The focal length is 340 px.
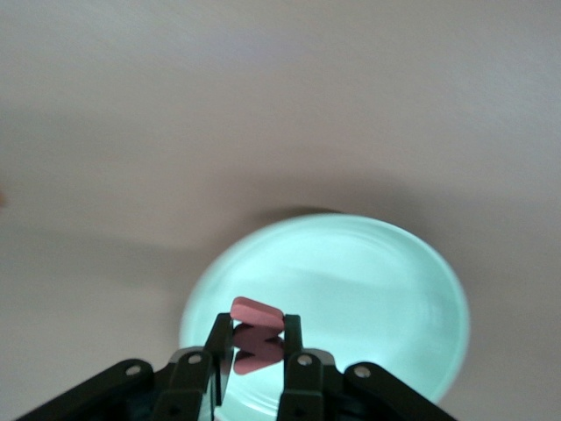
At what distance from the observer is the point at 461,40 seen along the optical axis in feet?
0.675

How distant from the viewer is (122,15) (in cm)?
19.7

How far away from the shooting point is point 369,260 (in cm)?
24.0

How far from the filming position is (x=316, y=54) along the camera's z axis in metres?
0.206

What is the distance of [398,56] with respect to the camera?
20.7 cm

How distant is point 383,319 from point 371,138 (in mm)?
137

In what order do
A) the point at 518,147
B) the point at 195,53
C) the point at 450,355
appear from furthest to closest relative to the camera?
the point at 450,355 → the point at 518,147 → the point at 195,53

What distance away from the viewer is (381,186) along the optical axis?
9.10 inches

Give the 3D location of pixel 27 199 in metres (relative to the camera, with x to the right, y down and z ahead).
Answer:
(-0.172, -0.008, 0.227)

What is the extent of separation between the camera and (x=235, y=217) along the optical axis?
0.769 feet

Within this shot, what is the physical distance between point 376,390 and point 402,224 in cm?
15.7

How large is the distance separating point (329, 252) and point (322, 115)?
0.092 metres

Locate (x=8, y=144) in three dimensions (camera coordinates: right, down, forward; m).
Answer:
(-0.176, -0.043, 0.216)

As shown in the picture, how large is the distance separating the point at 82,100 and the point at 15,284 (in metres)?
0.146

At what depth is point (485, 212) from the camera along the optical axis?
239mm

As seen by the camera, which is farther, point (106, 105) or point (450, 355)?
point (450, 355)

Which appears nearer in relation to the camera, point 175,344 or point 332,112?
point 332,112

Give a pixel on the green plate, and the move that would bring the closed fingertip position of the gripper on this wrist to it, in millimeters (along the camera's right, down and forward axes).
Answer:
(377,290), offset (80, -2, 85)
